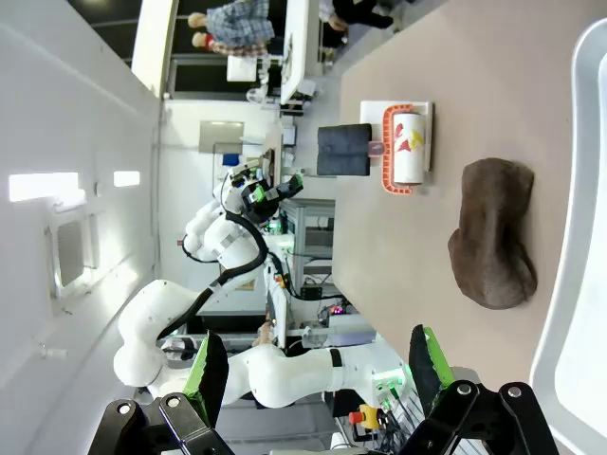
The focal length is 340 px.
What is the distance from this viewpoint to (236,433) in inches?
128.85

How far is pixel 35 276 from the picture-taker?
190.4 cm

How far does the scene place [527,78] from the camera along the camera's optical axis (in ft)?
0.95

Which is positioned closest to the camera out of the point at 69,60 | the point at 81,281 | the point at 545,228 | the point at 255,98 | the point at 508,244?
the point at 545,228

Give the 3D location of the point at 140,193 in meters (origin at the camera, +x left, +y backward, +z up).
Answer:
(2.406, -4.708, 0.604)

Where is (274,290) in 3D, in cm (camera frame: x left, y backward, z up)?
(23.0, -269.2, -43.8)

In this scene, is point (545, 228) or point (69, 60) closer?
point (545, 228)

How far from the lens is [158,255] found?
555.7cm

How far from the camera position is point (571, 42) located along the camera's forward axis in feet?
0.72

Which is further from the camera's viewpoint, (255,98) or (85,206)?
(255,98)

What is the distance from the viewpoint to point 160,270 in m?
5.59

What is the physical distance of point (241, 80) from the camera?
5092 mm

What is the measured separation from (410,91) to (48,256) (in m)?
2.66

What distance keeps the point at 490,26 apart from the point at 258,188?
0.58m

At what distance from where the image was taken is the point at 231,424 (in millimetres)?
3379

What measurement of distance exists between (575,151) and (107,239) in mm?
4007

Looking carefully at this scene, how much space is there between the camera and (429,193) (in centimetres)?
50.5

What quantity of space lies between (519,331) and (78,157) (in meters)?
3.33

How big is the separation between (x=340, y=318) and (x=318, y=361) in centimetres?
163.9

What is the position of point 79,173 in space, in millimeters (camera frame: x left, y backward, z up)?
(2051, -2667, 556)

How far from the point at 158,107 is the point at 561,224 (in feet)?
19.82

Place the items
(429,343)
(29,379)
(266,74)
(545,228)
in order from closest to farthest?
(429,343), (545,228), (29,379), (266,74)

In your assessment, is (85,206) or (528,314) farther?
(85,206)
